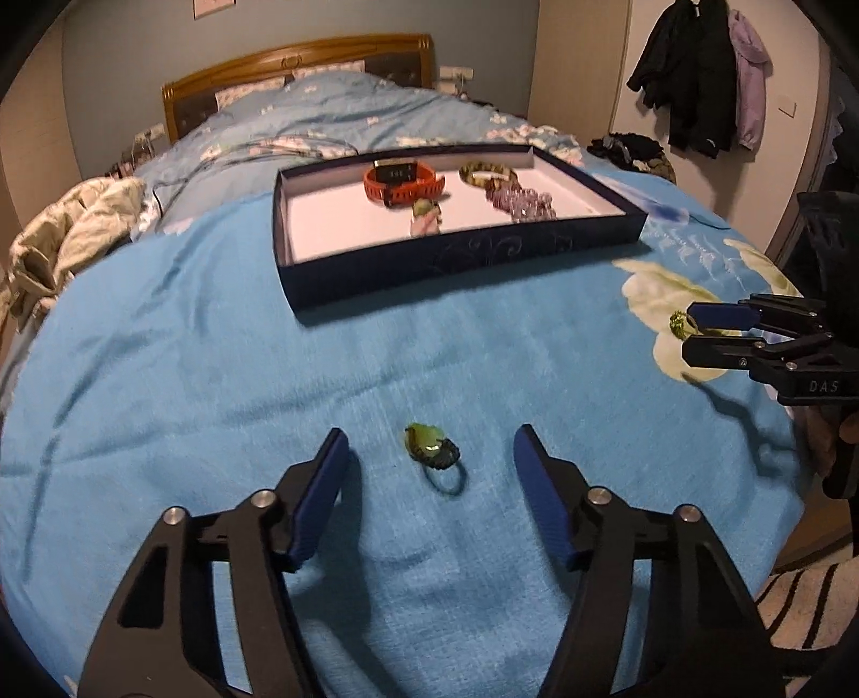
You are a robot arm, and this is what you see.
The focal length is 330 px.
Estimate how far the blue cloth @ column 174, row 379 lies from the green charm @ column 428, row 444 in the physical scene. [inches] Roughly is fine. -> 6
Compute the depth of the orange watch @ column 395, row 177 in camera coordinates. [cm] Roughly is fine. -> 29
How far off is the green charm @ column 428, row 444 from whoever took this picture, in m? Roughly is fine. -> 0.12
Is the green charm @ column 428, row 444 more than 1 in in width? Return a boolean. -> False
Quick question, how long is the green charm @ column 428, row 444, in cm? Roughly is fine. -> 2
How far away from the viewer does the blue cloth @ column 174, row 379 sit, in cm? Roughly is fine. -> 14
